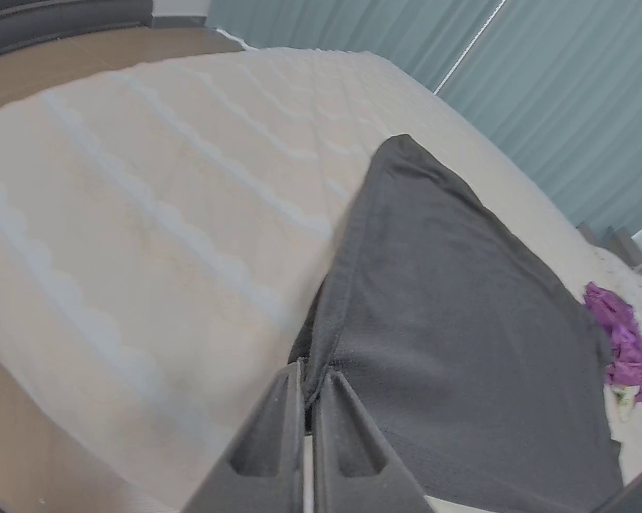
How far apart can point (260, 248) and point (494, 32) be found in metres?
1.665

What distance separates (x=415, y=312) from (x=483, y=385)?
0.081 metres

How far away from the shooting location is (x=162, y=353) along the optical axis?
11.5cm

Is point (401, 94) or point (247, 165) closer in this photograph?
point (247, 165)

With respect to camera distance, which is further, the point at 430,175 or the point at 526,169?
the point at 526,169

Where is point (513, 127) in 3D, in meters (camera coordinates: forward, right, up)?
(1.241, 1.099, 0.700)

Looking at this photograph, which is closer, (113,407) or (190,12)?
(113,407)

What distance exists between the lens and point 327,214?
0.225 metres

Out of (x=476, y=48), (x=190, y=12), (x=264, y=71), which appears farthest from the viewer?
(x=190, y=12)

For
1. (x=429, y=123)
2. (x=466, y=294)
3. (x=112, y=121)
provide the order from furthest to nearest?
(x=429, y=123)
(x=466, y=294)
(x=112, y=121)

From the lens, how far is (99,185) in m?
0.136

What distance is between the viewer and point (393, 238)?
8.91 inches

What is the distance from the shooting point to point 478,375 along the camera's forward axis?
7.18 inches

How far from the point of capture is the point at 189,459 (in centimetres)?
9.8

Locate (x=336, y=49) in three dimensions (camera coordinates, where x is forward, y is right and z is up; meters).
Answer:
(1.363, 0.110, 1.247)

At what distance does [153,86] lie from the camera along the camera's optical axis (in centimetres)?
20.2

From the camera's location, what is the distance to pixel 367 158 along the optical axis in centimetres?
31.6

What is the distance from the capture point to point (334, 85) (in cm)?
43.2

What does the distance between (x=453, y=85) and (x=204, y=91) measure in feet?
5.017

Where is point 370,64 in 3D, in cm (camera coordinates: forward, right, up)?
(76.5, 17.4, 63.4)

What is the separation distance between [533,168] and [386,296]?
1764mm

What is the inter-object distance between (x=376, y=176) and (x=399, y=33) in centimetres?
149.6

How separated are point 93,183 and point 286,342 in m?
0.156
